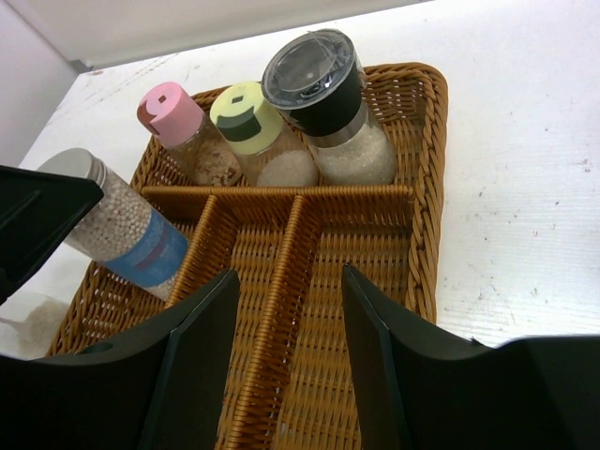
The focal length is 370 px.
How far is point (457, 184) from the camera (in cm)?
30.8
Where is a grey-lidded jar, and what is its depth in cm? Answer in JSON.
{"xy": [124, 233], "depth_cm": 25.5}
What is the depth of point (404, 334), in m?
0.080
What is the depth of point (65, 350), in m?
0.301
